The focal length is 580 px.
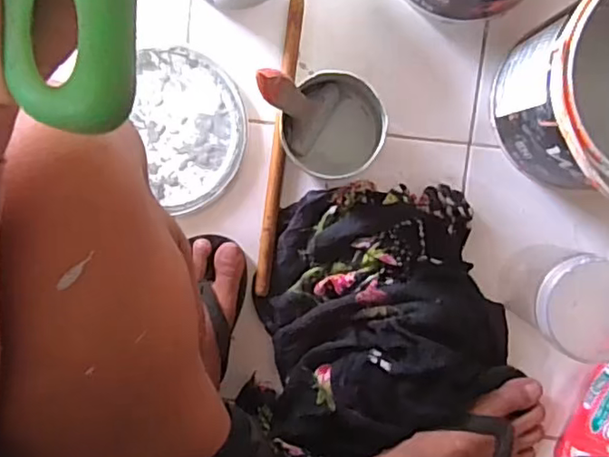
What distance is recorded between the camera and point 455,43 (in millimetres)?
596

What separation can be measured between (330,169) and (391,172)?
2.51 inches

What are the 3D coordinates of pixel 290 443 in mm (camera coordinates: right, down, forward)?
(-15, 225, 604)

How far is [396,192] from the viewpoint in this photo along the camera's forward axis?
58.8 centimetres

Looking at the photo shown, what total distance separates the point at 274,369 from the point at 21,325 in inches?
16.21

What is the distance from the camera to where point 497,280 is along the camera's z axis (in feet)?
1.99

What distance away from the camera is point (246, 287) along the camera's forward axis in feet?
2.01

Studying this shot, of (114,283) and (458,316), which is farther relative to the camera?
(458,316)

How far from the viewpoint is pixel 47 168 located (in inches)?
8.41

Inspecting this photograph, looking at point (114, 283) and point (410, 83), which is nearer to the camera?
point (114, 283)

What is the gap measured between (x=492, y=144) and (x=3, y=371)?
49.9 cm

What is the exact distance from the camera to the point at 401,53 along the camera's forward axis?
606 millimetres

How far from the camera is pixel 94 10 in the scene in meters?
0.12

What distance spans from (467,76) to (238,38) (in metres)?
0.24

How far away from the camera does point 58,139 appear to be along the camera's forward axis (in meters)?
0.21

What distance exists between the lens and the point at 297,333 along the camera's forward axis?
59.1 cm

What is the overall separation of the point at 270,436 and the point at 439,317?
0.21 m

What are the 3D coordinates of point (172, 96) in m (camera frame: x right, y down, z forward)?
(-0.137, -0.137, 0.598)

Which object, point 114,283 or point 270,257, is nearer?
point 114,283

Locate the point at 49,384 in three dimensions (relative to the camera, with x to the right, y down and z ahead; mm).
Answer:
(-112, 69, 252)

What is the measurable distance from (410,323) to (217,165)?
253 mm
